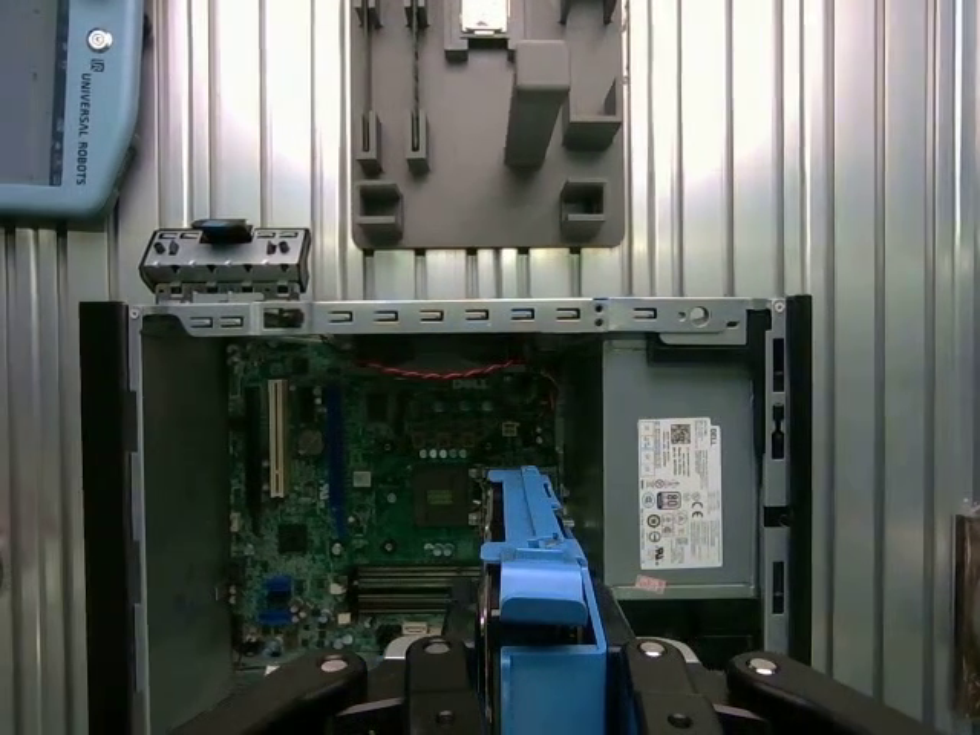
What is the longest measurement of the white sticker at column 683, row 490 in cm?
7.7 cm

Which is at less depth: the disk at column 533, row 590 or the teach pendant at column 62, row 92?
the disk

Find the true width of the white sticker at column 683, row 490. Answer in cm.
4.2 cm

In terms of depth, which comes first from the camera: the white sticker at column 683, row 490 or the green motherboard at column 398, row 490?
the white sticker

